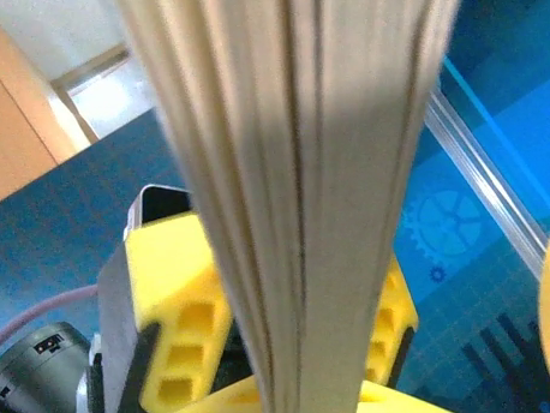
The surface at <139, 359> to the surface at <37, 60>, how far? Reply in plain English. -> Best guess: 2315 millimeters.
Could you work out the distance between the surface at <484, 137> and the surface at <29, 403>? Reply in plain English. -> Around 753 millimeters.
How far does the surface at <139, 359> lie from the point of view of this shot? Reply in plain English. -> Roughly 119 millimeters.
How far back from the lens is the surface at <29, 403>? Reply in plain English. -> Depth: 231 millimeters.
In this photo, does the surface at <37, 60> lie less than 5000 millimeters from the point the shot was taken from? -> Yes
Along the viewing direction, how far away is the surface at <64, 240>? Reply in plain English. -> Roughly 753 millimeters from the viewpoint.
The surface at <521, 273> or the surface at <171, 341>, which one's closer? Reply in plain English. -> The surface at <171, 341> sits closer.
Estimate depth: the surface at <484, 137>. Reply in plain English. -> It's 777 millimeters away.
